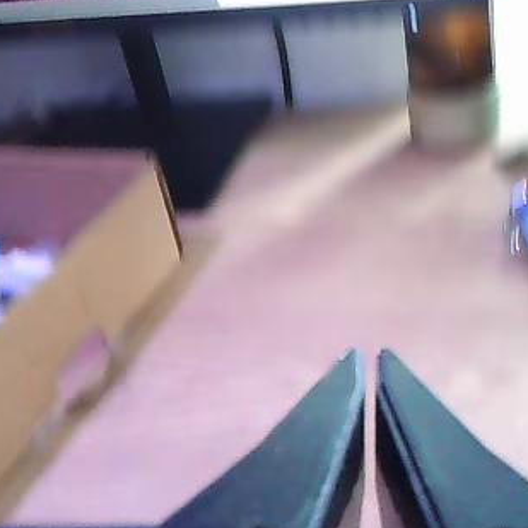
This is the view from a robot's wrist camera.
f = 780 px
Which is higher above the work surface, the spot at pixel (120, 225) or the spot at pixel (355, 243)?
the spot at pixel (120, 225)
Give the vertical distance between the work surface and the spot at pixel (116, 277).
30 millimetres
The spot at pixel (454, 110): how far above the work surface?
31 millimetres
